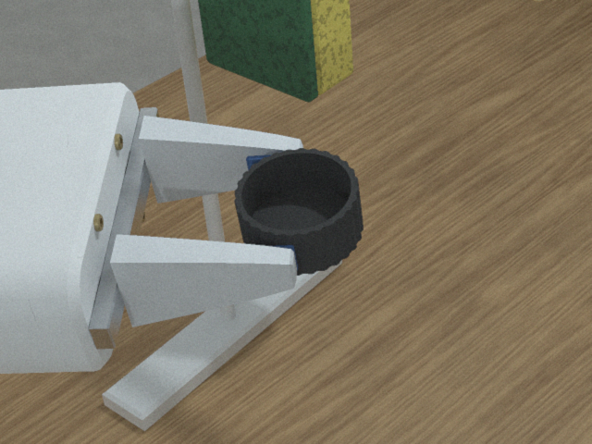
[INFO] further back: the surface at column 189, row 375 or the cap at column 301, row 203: The surface at column 189, row 375.
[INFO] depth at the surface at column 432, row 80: 832 millimetres.
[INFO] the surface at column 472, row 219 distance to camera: 703 millimetres.
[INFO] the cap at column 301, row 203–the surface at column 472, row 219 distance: 366 millimetres.
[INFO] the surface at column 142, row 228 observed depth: 721 millimetres.
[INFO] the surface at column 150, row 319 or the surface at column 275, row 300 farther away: The surface at column 275, row 300.
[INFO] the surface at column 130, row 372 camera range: 606 millimetres.
